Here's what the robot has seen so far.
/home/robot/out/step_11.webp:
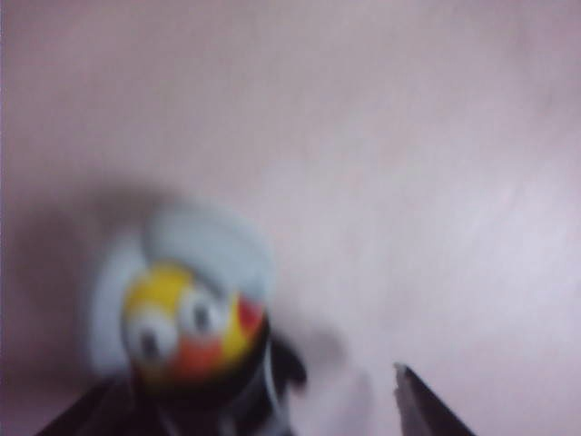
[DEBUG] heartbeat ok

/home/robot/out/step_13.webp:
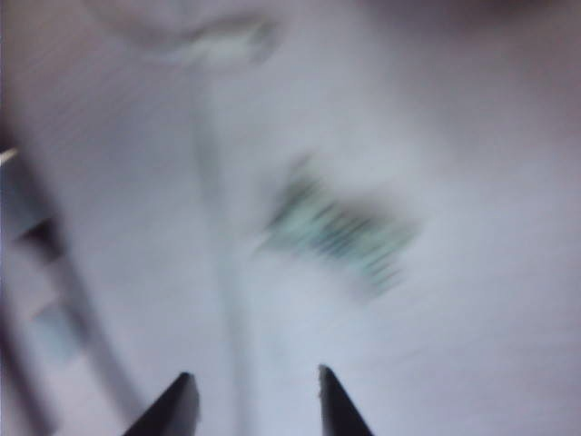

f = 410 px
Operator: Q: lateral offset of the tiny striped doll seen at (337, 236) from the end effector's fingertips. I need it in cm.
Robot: 2.5 cm right.
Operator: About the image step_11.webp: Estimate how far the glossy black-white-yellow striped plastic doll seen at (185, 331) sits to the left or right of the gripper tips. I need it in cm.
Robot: 1.3 cm left.
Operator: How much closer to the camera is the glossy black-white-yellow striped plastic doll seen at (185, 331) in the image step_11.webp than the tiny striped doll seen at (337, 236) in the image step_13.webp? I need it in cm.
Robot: 9.4 cm.
